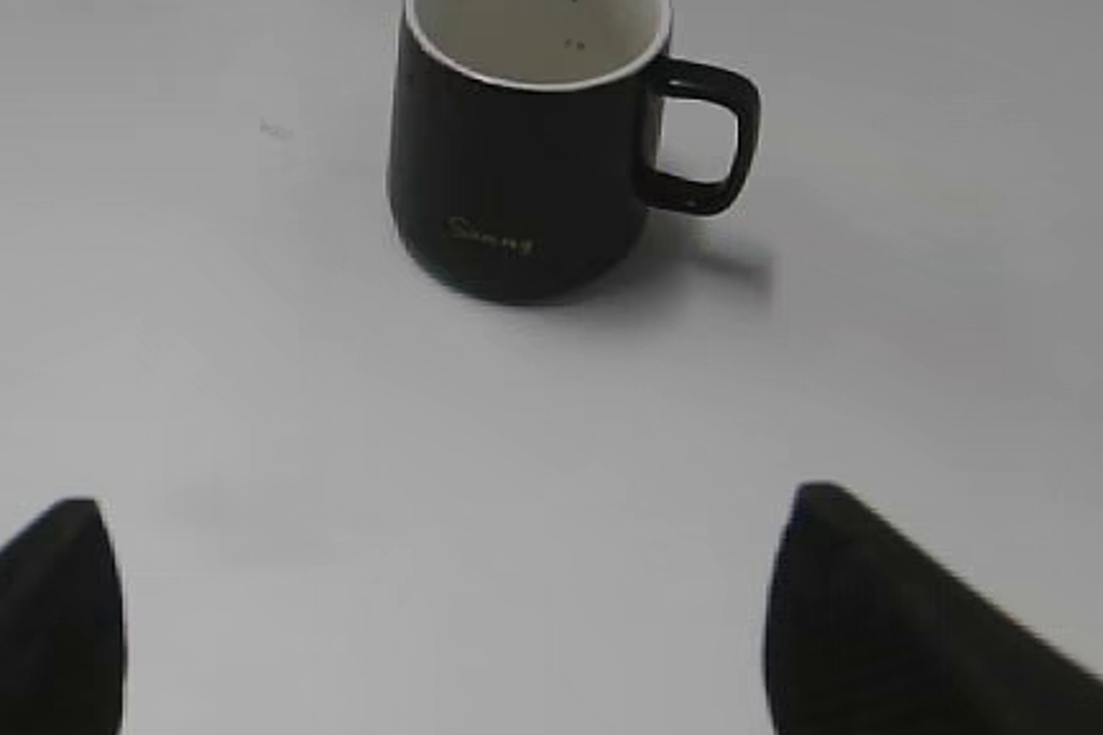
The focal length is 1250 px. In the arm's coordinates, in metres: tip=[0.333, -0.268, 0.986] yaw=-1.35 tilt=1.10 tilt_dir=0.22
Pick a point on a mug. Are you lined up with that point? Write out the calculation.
Mug: at (476, 195)
Going straight down, the gripper lands: below the picture
Offset right in the picture ~ 0.011 m
Offset up in the picture ~ 0.209 m
Picture right, in the arm's axes = (cos(yaw), sin(yaw)) = (cos(-1.35), sin(-1.35)) = (0.219, -0.976)
Picture up, in the arm's axes = (-sin(yaw), cos(yaw)) = (0.976, 0.219)
Move = offset right * picture right + offset up * picture up = 0.011 * (0.219, -0.976) + 0.209 * (0.976, 0.219) = (0.206, 0.035) m
Goal = tip + move = (0.333, -0.268) + (0.206, 0.035) = (0.539, -0.233) m
Distance to move = sqrt(0.206**2 + 0.035**2) = 0.209 m
Lined up (within 0.02 m)? 0.209 >= 0.02, so no
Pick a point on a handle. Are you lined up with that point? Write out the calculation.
Handle: at (680, 80)
Going straight down, the gripper lands: below the picture
Offset right in the picture ~ 0.071 m
Offset up in the picture ~ 0.230 m
Picture right, in the arm's axes = (cos(yaw), sin(yaw)) = (cos(-1.35), sin(-1.35)) = (0.219, -0.976)
Picture up, in the arm's axes = (-sin(yaw), cos(yaw)) = (0.976, 0.219)
Move = offset right * picture right + offset up * picture up = 0.071 * (0.219, -0.976) + 0.230 * (0.976, 0.219) = (0.240, -0.019) m
Goal = tip + move = (0.333, -0.268) + (0.240, -0.019) = (0.573, -0.287) m
Distance to move = sqrt(0.240**2 + (-0.019)**2) = 0.241 m
Lined up (within 0.02 m)? 0.241 >= 0.02, so no
